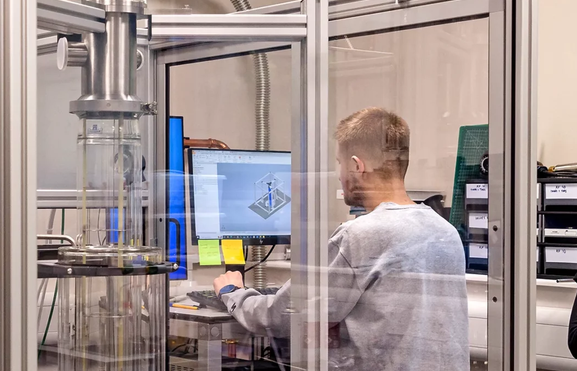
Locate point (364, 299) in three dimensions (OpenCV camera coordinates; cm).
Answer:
(11, 16, 162)

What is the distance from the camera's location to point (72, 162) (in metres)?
1.35

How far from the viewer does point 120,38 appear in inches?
56.0

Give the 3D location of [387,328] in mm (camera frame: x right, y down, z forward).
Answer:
(138, 201, 1633)

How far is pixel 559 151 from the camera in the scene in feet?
11.3

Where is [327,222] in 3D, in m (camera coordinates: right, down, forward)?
(0.05, 0.05, 1.61)

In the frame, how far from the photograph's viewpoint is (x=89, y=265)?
4.53ft

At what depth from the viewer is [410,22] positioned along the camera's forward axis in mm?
1633

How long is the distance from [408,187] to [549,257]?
1606 millimetres

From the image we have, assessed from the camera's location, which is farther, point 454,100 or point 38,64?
point 454,100

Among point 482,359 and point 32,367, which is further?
point 482,359

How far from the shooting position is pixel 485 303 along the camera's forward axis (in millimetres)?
1665

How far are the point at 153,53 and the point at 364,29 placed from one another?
1.02 feet

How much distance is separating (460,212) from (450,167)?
6 cm

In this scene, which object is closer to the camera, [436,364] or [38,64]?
[38,64]

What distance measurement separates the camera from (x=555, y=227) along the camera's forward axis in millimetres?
3110

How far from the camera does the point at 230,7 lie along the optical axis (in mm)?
1503

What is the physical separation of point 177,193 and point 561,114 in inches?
84.7

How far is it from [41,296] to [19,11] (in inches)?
12.0

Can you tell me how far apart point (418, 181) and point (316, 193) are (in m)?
0.14

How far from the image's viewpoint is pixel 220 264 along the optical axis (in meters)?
1.56
